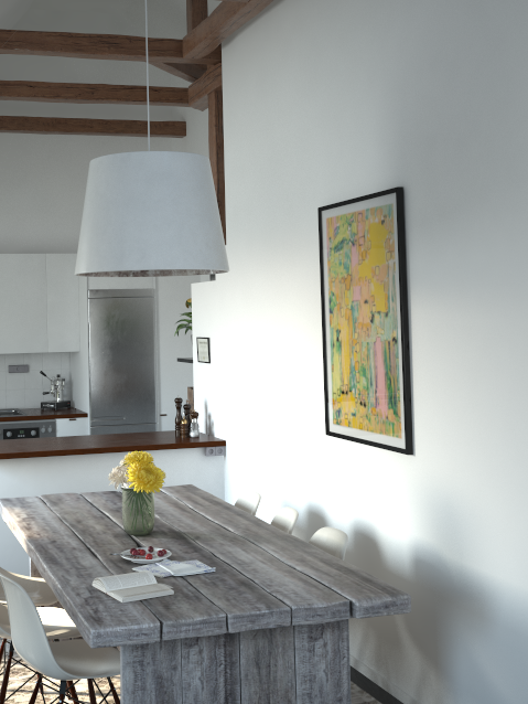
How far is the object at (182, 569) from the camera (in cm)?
375.9
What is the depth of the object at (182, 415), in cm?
689.9
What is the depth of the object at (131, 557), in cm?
390.2
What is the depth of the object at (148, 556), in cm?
392.2
